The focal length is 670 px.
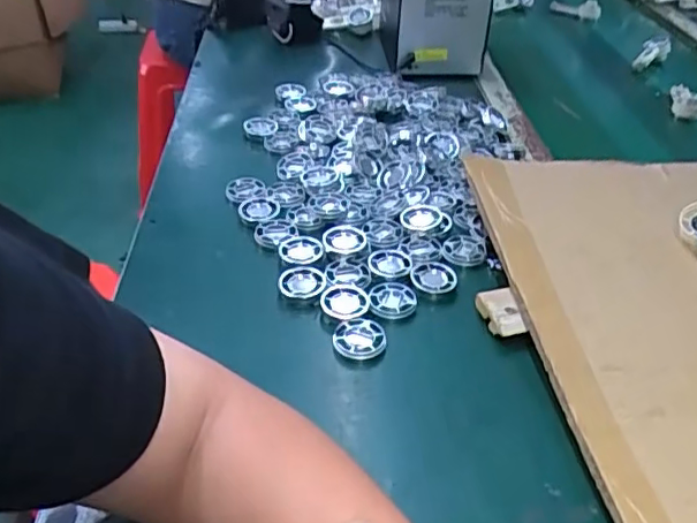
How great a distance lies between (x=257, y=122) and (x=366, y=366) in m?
0.383

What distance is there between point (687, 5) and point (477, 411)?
4.459ft

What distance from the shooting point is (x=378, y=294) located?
0.546m

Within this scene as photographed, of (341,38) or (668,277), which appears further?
(341,38)

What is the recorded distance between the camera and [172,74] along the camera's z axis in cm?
160.7

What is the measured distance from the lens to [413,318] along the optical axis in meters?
0.540

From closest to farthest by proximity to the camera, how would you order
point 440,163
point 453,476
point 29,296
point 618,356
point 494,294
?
1. point 29,296
2. point 453,476
3. point 618,356
4. point 494,294
5. point 440,163

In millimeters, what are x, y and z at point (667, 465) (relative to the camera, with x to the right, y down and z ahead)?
(197, 126, 412)

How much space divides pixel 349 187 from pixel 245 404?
37.1cm

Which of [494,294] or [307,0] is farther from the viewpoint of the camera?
[307,0]

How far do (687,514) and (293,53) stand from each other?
0.875m

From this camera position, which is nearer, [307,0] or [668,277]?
[668,277]

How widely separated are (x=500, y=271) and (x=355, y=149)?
0.220 m

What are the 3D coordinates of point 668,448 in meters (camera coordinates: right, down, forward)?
(0.204, 0.119, 0.424)

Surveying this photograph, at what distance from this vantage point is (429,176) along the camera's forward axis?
69.8 centimetres

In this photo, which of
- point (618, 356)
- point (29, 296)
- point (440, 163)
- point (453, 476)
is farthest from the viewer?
point (440, 163)

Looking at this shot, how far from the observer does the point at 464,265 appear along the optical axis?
0.593 m

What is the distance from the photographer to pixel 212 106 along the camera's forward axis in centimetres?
88.7

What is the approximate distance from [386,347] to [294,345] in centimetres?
7.8

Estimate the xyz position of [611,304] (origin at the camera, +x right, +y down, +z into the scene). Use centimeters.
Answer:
(20.9, 3.4, 53.1)

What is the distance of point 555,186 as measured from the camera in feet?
2.164

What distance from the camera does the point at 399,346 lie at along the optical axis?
51.3 cm

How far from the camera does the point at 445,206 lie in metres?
0.663
